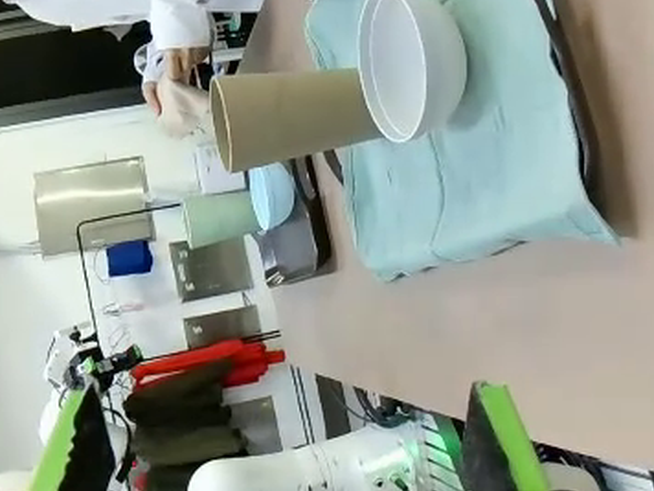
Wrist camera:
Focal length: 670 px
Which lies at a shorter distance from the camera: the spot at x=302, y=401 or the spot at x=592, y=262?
The spot at x=592, y=262
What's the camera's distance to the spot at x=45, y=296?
Approx. 4457 mm
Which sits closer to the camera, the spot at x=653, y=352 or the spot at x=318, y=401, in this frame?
The spot at x=653, y=352
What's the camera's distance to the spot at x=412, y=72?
Approx. 504 mm
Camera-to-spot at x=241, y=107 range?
Approx. 531 mm
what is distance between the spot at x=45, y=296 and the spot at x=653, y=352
Approx. 4667 mm
